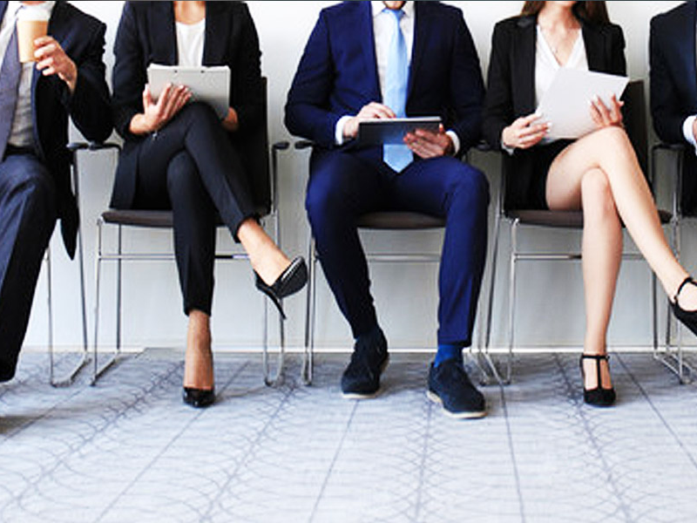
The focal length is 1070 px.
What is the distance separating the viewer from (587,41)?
3283mm

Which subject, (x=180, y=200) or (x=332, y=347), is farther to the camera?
(x=332, y=347)

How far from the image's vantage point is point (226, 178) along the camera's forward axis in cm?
282

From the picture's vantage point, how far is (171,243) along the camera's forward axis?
369 centimetres

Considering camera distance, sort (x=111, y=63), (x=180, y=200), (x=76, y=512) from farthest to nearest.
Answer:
(x=111, y=63) > (x=180, y=200) > (x=76, y=512)

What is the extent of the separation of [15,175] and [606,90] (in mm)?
1617

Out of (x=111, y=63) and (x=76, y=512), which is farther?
(x=111, y=63)

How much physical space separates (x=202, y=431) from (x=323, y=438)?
308 millimetres

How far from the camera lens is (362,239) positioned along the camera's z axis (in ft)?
12.0

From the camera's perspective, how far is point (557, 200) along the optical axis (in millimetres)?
3114

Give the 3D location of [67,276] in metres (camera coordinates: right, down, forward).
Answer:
(-0.98, 0.05, 3.72)

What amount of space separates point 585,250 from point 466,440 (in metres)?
0.72

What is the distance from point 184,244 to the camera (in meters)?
2.85

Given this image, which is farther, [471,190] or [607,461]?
[471,190]

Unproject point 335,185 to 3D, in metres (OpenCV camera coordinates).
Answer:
(-0.03, -0.21, 2.94)

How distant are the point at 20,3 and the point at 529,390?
1879mm

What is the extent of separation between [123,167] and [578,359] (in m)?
1.56

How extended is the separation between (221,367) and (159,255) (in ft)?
1.32

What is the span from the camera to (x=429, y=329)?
3.67 m

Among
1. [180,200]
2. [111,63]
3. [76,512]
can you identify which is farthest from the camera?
[111,63]

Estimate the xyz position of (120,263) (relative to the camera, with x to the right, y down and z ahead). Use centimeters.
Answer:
(-78, 1, 366)

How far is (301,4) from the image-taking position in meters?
3.61

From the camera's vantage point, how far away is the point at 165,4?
330cm
